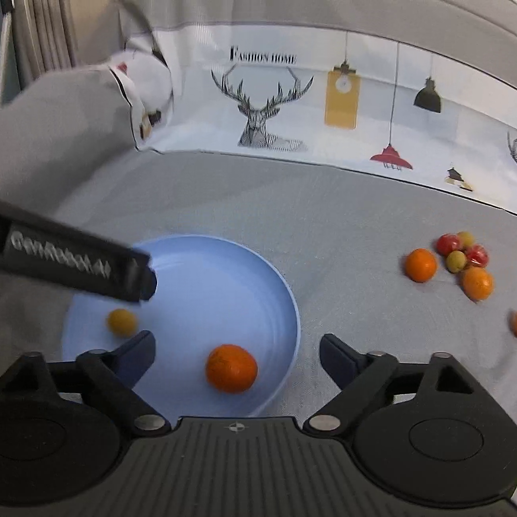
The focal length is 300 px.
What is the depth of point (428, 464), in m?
0.038
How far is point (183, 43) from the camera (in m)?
0.455
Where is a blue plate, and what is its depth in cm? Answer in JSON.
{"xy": [217, 293], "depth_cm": 27.1}
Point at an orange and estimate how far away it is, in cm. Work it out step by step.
Position in the image: (231, 367)
Endpoints: (208, 357), (254, 380)
Size in the image = √((254 - 208)² + (380 - 357)²) = 51 px
Physical size ≈ 3.7 cm
Depth = focal length × physical size / size in the image = 300 × 3.7 / 51 = 21.8 cm
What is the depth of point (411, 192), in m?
0.392
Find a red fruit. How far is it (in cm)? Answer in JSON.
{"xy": [449, 243], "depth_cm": 29.4}
